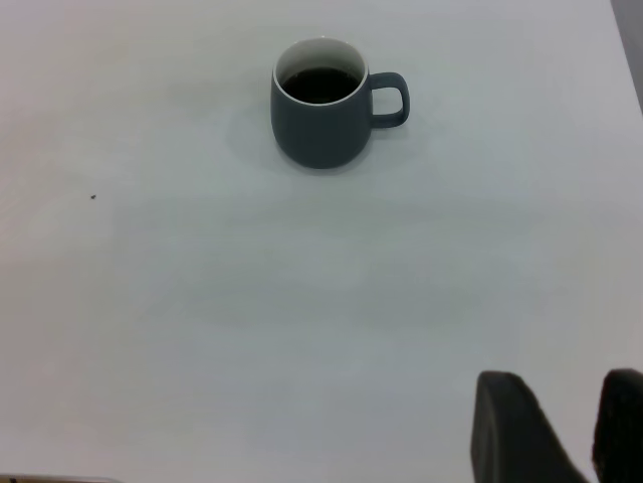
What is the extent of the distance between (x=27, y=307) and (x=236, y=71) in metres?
0.32

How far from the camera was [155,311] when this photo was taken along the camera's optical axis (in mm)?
528

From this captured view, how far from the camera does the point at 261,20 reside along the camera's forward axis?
2.313ft

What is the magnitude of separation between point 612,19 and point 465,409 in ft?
1.65

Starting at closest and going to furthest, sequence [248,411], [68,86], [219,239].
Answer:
[248,411] < [219,239] < [68,86]

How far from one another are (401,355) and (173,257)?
0.22 meters

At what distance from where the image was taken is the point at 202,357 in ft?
1.67

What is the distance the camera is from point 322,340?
51.5 cm

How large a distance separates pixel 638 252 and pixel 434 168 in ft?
0.65

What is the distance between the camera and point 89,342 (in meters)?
0.51

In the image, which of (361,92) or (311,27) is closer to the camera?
(361,92)

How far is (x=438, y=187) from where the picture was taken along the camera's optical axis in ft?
1.95

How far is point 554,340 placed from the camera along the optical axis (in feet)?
1.70

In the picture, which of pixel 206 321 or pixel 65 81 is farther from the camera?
pixel 65 81

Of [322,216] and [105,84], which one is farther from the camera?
[105,84]

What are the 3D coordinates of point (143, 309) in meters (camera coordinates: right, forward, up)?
(-0.149, 0.528, -0.054)

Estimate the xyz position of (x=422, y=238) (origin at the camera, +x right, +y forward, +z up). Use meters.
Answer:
(0.098, 0.564, 0.007)

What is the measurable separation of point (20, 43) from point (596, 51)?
0.64m

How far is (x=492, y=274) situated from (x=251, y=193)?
0.774ft

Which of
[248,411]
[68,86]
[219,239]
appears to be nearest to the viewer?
[248,411]

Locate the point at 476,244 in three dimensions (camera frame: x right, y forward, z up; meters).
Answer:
(0.148, 0.563, 0.002)

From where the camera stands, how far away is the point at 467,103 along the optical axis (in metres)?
0.65

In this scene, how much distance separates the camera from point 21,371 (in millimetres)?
501
